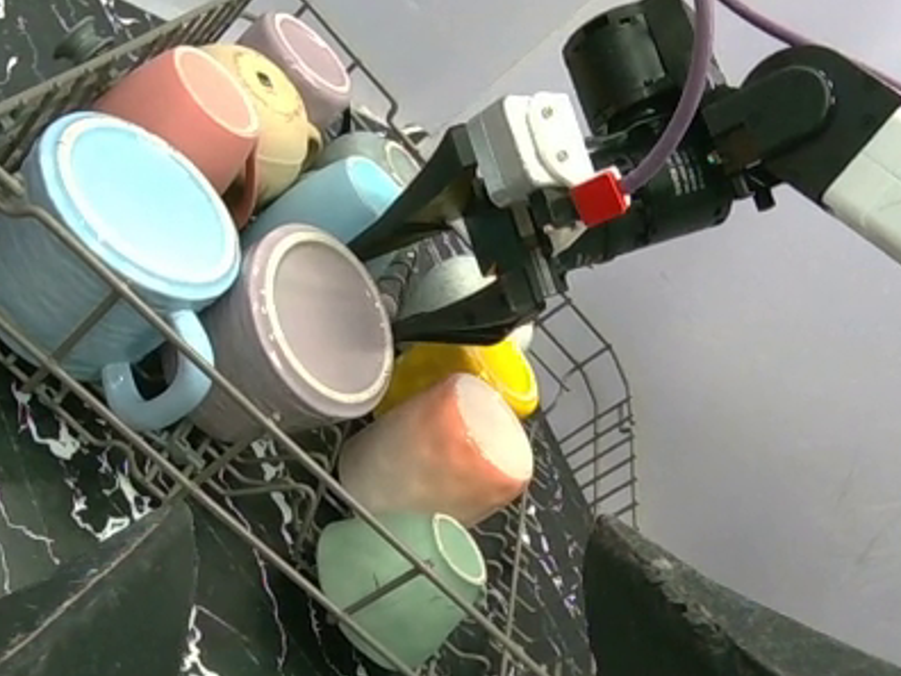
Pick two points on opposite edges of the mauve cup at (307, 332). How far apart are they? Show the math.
Physical size ≈ 9.8 cm
Opposite edges: (241, 274), (381, 397)
Size in the image = √((381 - 241)² + (397 - 274)²) = 186 px
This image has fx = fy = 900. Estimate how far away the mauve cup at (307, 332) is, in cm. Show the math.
Depth = focal length · physical size / size in the image = 900 · 9.8 / 186 = 47.4 cm
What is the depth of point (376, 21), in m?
0.833
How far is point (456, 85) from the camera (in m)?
0.960
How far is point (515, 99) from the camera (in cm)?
37.4
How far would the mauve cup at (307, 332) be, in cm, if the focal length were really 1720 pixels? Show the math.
Depth = focal length · physical size / size in the image = 1720 · 9.8 / 186 = 90.6 cm
